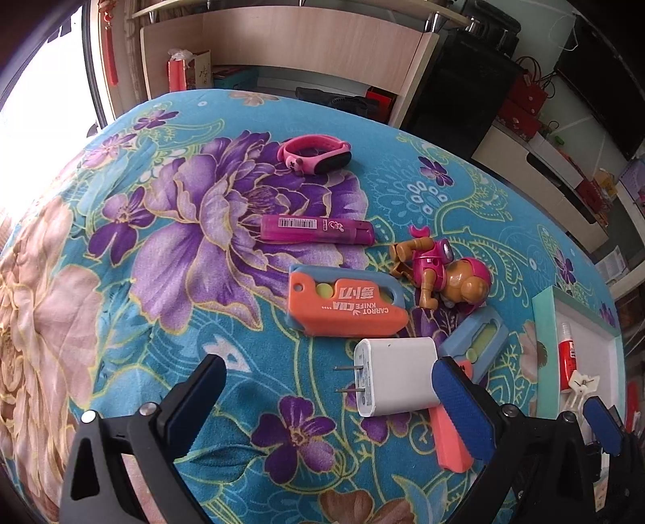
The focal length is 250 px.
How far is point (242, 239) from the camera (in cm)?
16.3
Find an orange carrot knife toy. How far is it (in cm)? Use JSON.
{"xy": [343, 306], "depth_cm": 13.3}
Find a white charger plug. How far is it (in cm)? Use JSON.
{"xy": [397, 377], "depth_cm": 11.5}
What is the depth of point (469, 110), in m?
0.766
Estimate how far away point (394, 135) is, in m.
0.262
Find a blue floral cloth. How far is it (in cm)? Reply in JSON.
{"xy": [121, 323], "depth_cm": 11.6}
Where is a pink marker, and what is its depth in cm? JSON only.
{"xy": [317, 229], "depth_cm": 16.7}
